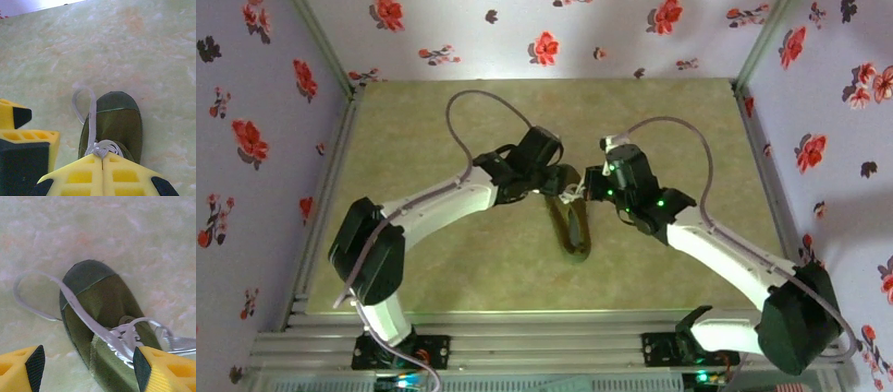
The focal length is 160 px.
what sideways move puts the gripper in line with the shoe at [105, 306]? Use cm.

right 2.0 centimeters

Forward distance along the tool axis, fingertips to the shoe at [105, 306]? Use cm.

approximately 9.6 centimeters

